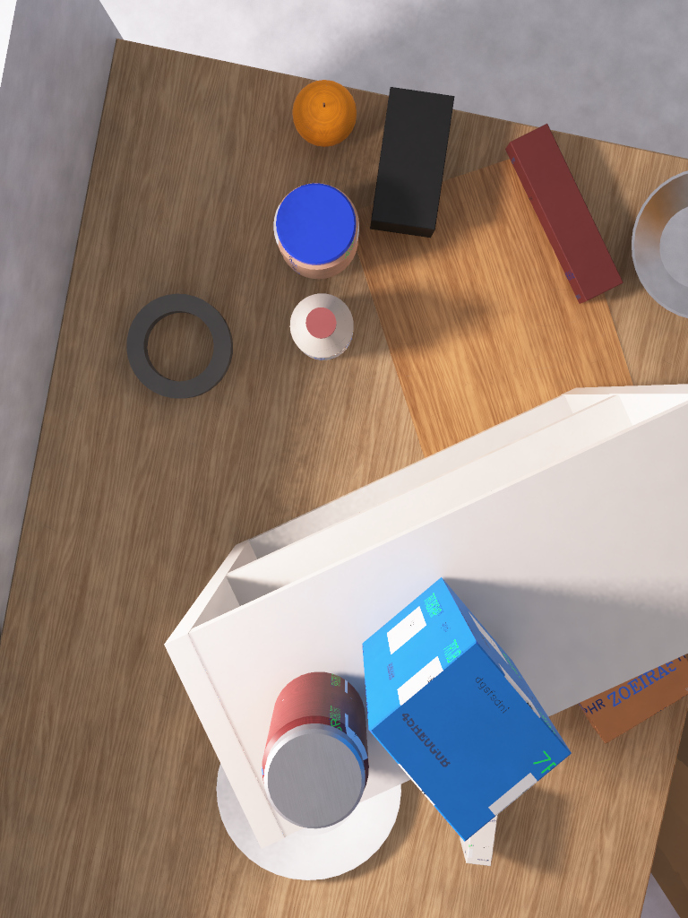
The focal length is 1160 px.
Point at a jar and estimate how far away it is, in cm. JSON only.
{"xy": [317, 230], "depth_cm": 115.8}
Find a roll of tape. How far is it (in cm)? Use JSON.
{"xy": [143, 333], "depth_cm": 126.2}
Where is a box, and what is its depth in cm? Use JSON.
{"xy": [563, 213], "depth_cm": 124.1}
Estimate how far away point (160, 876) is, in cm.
131.9
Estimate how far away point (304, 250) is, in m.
1.160
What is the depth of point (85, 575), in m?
1.301
